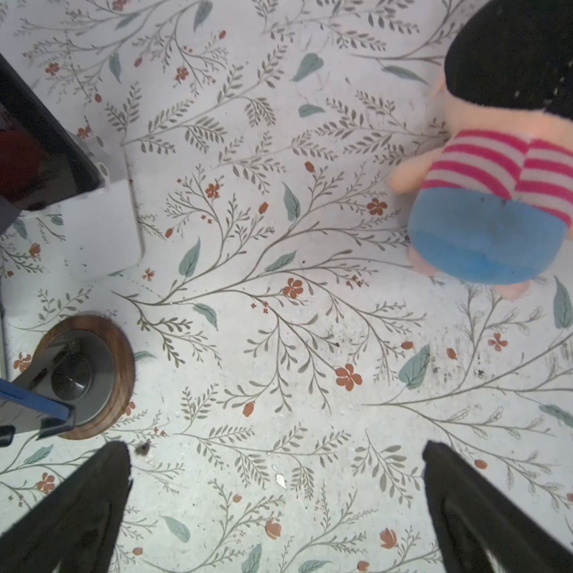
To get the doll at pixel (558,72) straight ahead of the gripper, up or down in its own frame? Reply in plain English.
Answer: In the gripper's frame, the vertical direction toward the doll at pixel (558,72) is up.
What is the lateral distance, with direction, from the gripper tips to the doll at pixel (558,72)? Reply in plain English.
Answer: The left/right displacement of the doll at pixel (558,72) relative to the tool tip is 0.146 m right.
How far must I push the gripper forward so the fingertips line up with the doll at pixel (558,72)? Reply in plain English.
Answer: The gripper's remaining advance to be level with the doll at pixel (558,72) is 0.127 m.
